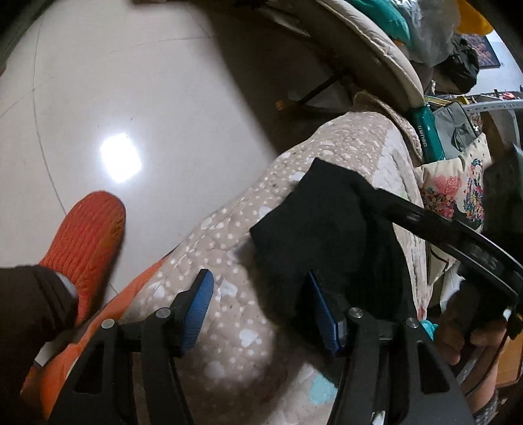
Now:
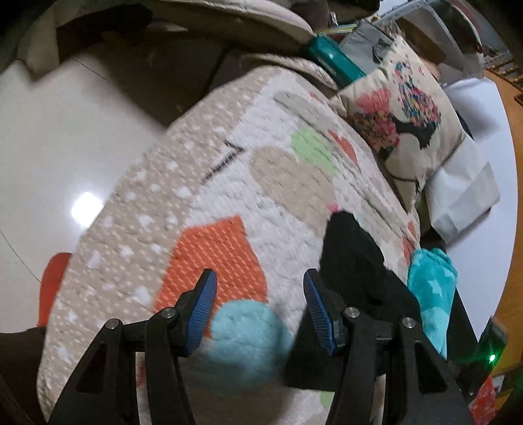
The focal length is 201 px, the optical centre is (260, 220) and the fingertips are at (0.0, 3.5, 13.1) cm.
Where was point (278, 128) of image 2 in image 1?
[394, 186]
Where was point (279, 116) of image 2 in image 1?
[395, 174]
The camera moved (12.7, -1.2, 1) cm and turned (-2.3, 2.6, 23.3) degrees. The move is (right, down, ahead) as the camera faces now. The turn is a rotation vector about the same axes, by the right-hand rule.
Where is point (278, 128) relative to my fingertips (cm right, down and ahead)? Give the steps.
Match in image 1: (394, 186)
Lens distortion: too large to triangulate
Depth: about 24.4 cm
Right of the camera: about 2.3 cm
Down from the camera: about -12.0 cm
Offset = (right, down, depth) - fingertips = (2.3, -12.0, 24.4) - (0.0, 3.5, 13.1) = (2.3, -15.5, 11.3) cm
Between the fingers? no
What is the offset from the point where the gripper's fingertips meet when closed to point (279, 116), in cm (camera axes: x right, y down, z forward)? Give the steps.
Match in image 1: (395, 174)
Lens distortion: too large to triangulate
Depth: about 25.7 cm
Right of the camera: about 2.7 cm
Down from the camera: about -14.7 cm
Offset = (right, down, depth) - fingertips = (2.7, -14.7, 25.7) - (0.0, 3.5, 13.1) = (2.7, -18.2, 12.6) cm
Between the fingers? no
